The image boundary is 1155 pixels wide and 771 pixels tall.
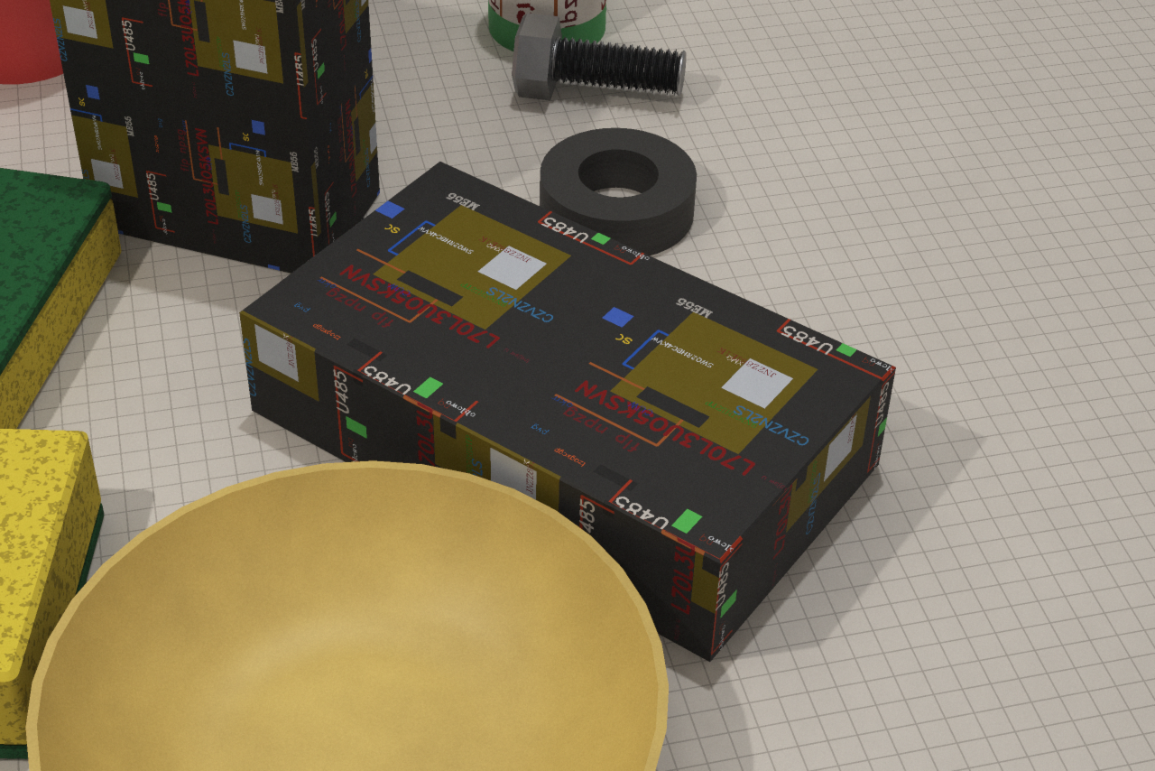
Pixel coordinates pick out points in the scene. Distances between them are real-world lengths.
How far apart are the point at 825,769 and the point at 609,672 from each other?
0.233 ft

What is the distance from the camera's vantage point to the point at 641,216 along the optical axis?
29.10 inches

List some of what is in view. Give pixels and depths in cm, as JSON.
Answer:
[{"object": "box", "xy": [576, 390], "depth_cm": 62.3}, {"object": "bolt", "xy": [586, 62], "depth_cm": 81.8}]

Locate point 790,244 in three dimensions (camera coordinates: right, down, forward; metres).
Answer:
(0.084, -0.056, 0.759)

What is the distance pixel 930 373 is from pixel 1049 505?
2.91 inches

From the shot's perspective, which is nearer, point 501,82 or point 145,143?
point 145,143

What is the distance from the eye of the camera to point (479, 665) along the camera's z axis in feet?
1.94

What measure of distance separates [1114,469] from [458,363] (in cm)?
23.3

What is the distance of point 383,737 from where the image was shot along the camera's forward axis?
572mm

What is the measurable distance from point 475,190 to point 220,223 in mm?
104

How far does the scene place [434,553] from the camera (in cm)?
60.8

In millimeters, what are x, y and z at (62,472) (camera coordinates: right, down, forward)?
(-162, 27, 602)

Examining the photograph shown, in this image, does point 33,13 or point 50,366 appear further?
point 33,13

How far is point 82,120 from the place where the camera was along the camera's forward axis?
0.72 metres

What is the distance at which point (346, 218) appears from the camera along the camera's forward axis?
0.75m

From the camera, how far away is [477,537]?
0.60 metres

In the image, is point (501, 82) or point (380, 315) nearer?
point (380, 315)

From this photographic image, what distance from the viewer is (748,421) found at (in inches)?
24.18
